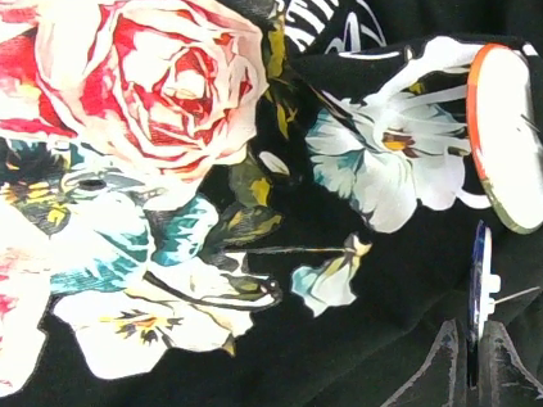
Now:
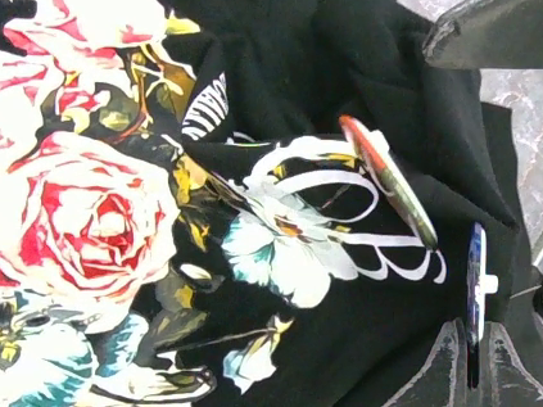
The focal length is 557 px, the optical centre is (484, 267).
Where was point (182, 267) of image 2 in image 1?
[261, 155]
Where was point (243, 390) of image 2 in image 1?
[315, 314]
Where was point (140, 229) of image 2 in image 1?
[221, 97]
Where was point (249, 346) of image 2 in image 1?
[325, 265]
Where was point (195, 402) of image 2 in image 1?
[255, 313]
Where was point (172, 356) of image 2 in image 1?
[240, 257]
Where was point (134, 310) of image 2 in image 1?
[202, 193]
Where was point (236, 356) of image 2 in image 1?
[309, 273]
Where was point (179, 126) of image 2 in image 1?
out of view
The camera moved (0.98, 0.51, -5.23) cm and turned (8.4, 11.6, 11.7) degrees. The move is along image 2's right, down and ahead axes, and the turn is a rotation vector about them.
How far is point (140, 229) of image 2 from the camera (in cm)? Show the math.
Same point in image 1: (221, 97)
Lens distortion: small
Without the rotation = (221, 97) rotated by (-8.4, -11.6, -11.7) degrees = (52, 240)
Parallax in x = 52 - 140 = -88 px
Pixels from centre = 52 - 484 = -432 px
Depth = (focal length * move right - pixels from centre * move ahead) / parallax = (557 * 0.98 - (-432) * (-5.23)) / (-88) = (545.86 - 2259.36) / (-88) = -1713.5 / (-88) = 19.5 cm
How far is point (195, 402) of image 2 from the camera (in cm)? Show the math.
Same point in image 1: (255, 313)
Lens distortion: small
Without the rotation = (255, 313) rotated by (-8.4, -11.6, -11.7) degrees = (125, 472)
Parallax in x = 125 - 195 = -70 px
Pixels from centre = 125 - 484 = -359 px
Depth = (focal length * move right - pixels from centre * move ahead) / parallax = (557 * 0.98 - (-359) * (-5.23)) / (-70) = (545.86 - 1877.57) / (-70) = -1331.71 / (-70) = 19.0 cm
